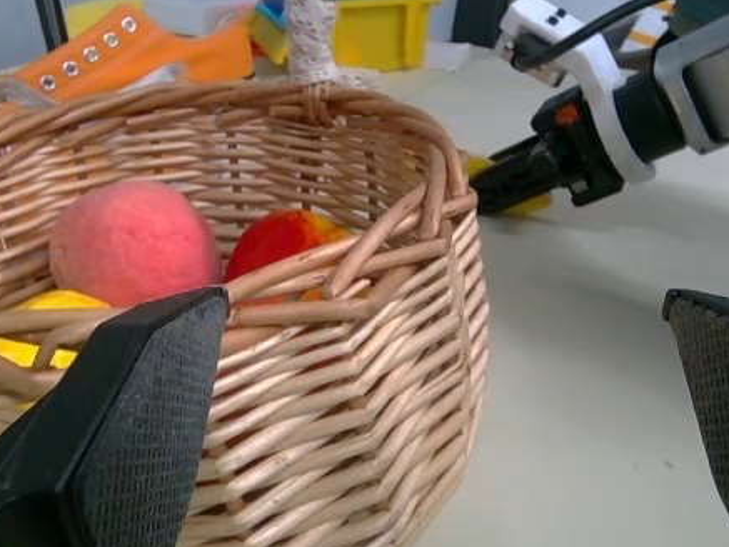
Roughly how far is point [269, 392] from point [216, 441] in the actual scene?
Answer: 15 millimeters
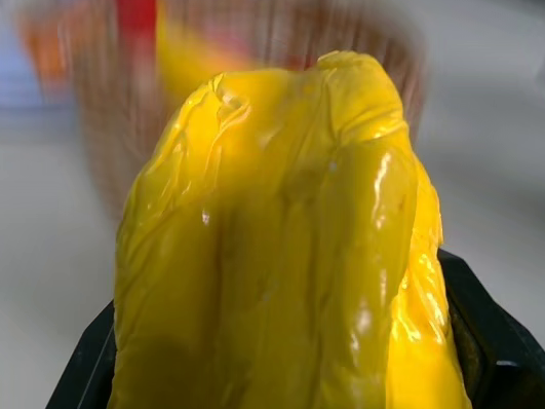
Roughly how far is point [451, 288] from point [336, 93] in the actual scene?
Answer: 40 millimeters
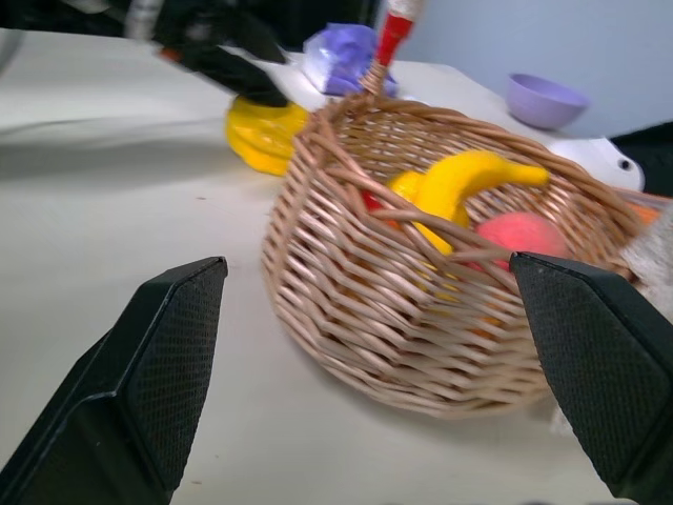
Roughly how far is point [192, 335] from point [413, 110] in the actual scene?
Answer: 263 millimeters
